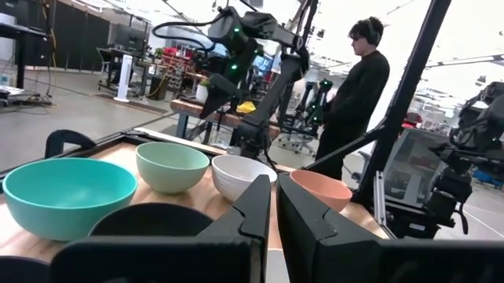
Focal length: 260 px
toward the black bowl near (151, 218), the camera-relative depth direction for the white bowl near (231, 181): closer
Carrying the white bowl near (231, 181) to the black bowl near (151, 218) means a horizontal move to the left in the frame.
